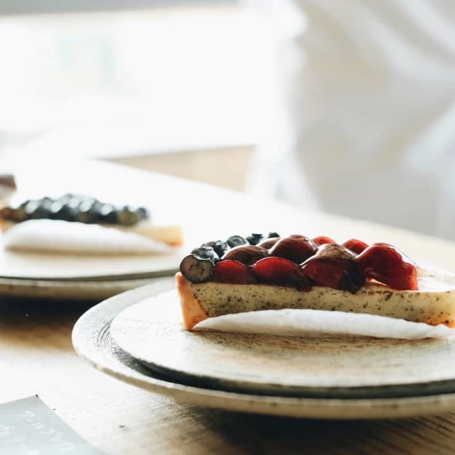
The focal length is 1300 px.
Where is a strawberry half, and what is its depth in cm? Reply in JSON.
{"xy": [280, 273], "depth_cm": 53.5}
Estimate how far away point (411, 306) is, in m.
0.529
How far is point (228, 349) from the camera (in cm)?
50.4
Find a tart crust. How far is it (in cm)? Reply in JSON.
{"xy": [189, 303], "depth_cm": 54.1}
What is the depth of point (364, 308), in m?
0.531
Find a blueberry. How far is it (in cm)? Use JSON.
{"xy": [196, 268], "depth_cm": 54.5}
